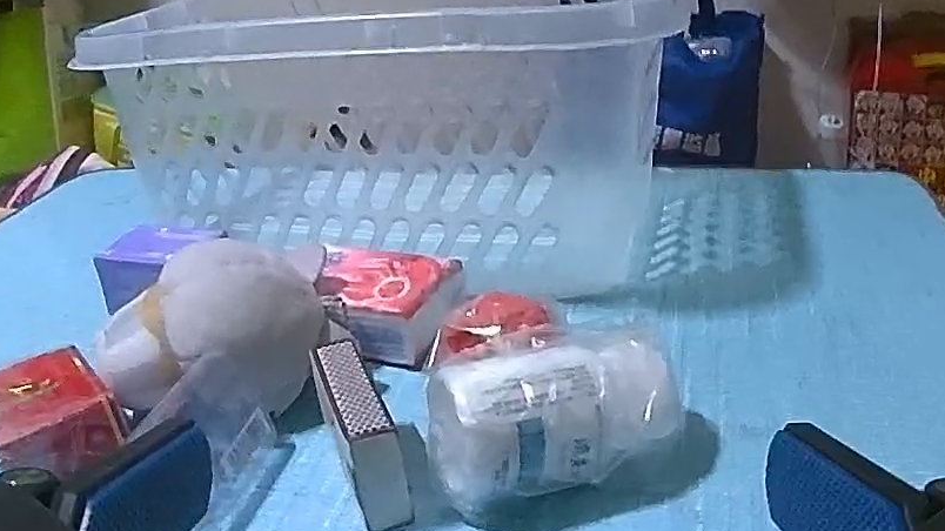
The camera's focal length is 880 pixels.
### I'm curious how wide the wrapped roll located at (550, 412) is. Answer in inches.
About 1.9 inches

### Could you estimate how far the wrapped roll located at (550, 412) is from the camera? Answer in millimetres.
About 241 millimetres

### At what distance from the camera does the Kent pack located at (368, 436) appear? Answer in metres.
About 0.237 metres

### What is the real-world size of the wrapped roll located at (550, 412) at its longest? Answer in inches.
About 2.9 inches

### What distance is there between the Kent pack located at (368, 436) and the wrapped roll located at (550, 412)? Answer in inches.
About 2.0 inches

